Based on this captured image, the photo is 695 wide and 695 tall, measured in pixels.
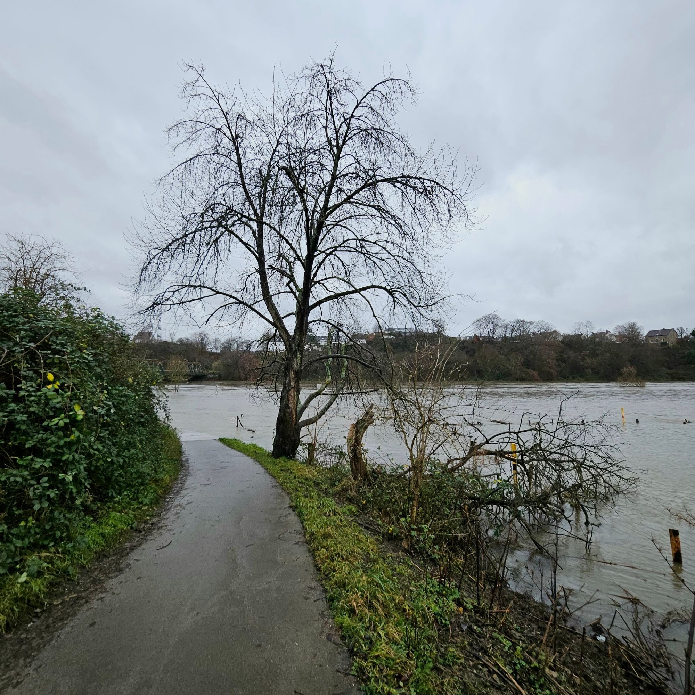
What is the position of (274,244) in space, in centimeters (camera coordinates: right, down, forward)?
(-181, -255, 922)

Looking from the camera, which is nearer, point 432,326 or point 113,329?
point 113,329

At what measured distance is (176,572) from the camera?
12.1ft

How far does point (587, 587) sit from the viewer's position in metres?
5.70

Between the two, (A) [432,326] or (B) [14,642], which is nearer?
(B) [14,642]

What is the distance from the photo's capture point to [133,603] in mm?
3135

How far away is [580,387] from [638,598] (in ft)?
190

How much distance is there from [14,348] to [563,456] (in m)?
8.96

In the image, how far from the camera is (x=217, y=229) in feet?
28.1

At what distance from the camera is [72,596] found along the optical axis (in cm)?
316

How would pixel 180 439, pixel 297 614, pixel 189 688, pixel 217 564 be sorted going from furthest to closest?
pixel 180 439
pixel 217 564
pixel 297 614
pixel 189 688

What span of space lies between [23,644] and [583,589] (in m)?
6.77

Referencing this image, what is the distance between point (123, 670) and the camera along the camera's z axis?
239 centimetres

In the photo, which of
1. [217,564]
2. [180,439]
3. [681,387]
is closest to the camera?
[217,564]

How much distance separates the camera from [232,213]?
28.7 ft

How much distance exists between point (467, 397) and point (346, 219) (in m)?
4.86

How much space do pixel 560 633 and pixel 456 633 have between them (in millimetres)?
1768

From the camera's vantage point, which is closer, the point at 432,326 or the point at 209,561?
the point at 209,561

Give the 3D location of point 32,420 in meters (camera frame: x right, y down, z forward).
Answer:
(-3.22, 0.74, 3.80)

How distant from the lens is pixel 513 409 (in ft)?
88.8

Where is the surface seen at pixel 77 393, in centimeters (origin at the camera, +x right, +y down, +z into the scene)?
(-300, 51, 414)

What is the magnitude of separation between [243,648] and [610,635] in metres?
3.13

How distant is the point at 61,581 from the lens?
3.29m
